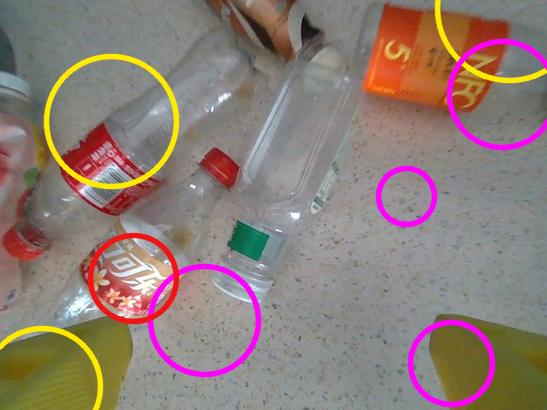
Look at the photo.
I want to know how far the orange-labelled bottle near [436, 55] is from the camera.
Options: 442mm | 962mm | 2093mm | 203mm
203mm
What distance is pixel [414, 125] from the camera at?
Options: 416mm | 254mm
254mm
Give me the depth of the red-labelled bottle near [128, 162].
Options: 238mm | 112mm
238mm
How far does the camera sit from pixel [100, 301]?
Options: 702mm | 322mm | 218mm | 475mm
218mm
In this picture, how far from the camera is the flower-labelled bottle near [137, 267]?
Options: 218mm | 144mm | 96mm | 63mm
218mm
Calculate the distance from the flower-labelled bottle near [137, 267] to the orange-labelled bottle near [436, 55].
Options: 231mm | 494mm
231mm
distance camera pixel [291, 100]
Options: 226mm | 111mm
226mm
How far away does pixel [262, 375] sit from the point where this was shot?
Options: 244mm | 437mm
244mm
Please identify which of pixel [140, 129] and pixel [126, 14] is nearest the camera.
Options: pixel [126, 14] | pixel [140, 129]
pixel [140, 129]
